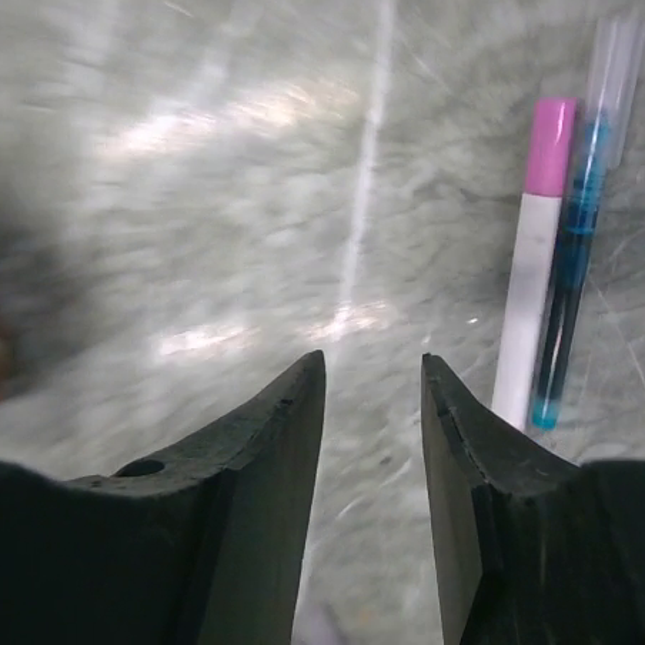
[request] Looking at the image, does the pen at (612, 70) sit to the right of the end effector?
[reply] yes
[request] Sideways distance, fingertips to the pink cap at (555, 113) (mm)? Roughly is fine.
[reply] right by 58 millimetres
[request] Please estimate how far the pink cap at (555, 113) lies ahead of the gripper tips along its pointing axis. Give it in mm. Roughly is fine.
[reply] approx. 79 millimetres
